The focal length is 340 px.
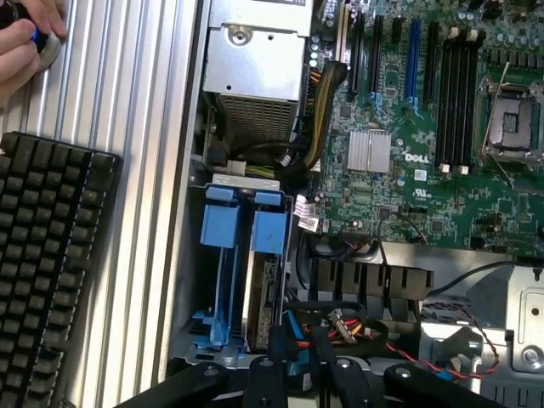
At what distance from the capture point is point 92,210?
0.338 metres

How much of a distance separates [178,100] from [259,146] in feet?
0.531

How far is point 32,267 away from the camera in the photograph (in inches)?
13.02

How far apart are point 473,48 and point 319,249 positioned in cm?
27.8

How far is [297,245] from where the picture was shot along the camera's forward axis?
353mm

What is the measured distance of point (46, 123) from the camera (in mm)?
373

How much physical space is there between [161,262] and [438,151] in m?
0.325

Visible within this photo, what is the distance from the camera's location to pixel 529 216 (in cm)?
35.6

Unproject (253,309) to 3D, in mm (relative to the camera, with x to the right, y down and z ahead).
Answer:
(-12, 67, 218)

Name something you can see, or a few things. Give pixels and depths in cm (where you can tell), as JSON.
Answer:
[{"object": "blue wire plug", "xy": [295, 327]}, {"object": "disk", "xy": [259, 293], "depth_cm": 21.9}]

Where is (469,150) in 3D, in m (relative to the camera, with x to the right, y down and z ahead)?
(0.211, -0.062, 0.353)

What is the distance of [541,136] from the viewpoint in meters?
0.360

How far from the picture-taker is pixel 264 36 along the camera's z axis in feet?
0.704

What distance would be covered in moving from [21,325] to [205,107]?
29.4cm

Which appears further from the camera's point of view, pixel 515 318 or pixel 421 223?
pixel 421 223

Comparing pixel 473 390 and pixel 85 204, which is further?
pixel 85 204

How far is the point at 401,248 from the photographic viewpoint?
1.182 feet

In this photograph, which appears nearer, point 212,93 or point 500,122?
point 212,93
